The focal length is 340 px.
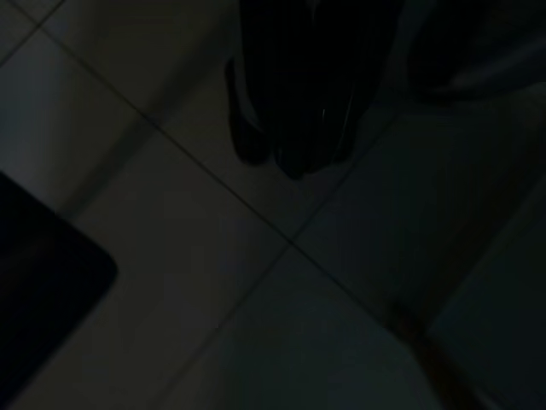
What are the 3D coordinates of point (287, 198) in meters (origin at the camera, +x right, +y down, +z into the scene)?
(0.027, -0.022, 0.619)

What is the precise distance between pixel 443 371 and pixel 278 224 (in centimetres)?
33.6

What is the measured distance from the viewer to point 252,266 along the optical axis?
61.8 centimetres

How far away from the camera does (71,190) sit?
0.571 meters

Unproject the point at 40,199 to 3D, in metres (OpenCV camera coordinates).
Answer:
(-0.393, -0.019, 0.565)

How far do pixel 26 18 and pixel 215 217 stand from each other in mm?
451

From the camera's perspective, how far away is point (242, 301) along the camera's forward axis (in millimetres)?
620

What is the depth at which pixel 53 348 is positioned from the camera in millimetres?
586

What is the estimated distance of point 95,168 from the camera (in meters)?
0.574

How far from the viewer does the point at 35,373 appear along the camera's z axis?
58.4 cm

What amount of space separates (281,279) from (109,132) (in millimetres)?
396

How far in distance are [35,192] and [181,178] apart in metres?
0.242

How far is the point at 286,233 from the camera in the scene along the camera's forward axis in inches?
24.50

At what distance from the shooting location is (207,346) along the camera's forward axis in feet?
2.027

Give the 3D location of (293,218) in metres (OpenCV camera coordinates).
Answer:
(0.038, 0.014, 0.622)

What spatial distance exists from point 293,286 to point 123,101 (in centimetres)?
44.4

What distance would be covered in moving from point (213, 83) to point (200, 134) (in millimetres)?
92

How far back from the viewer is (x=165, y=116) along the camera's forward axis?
584 mm
